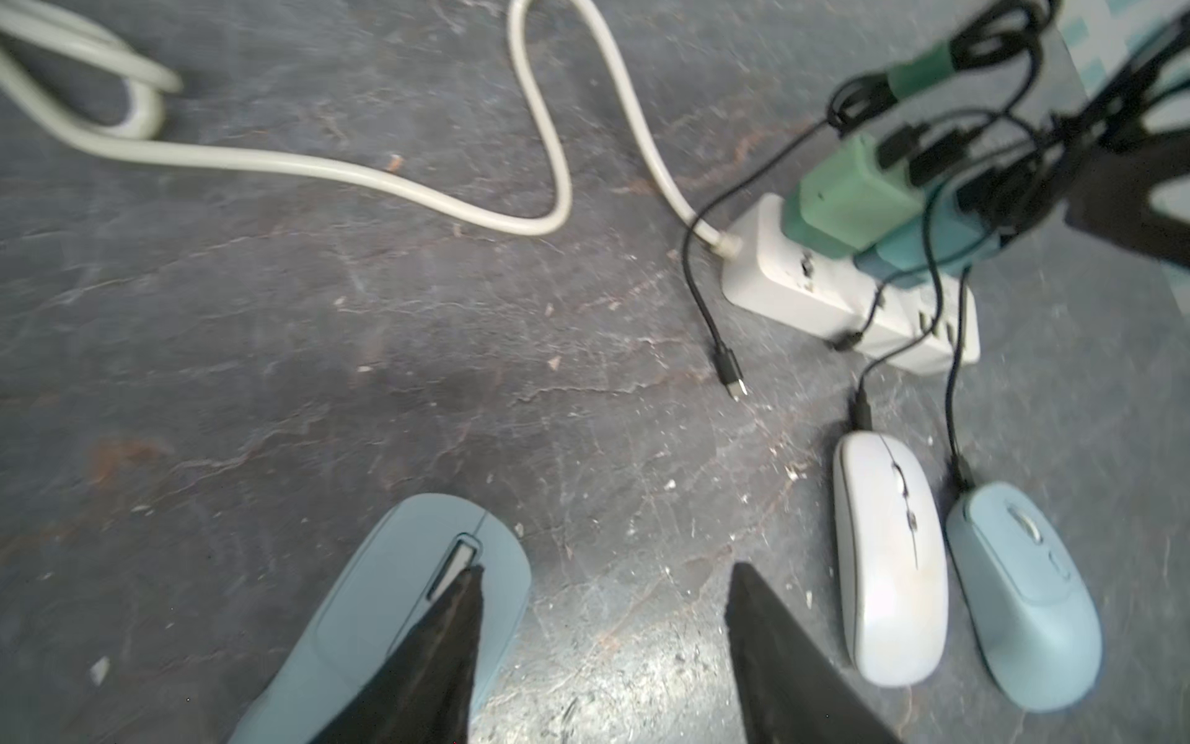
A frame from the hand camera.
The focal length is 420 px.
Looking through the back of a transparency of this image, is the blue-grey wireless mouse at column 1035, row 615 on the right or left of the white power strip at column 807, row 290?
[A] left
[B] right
A
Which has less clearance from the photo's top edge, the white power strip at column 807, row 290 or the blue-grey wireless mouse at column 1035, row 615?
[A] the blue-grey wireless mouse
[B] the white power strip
B
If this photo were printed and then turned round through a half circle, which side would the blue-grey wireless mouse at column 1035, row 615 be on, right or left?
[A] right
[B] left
B
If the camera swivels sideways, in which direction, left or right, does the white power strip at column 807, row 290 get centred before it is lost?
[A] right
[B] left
A
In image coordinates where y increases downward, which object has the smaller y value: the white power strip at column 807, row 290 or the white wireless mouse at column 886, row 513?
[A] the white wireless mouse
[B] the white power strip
B
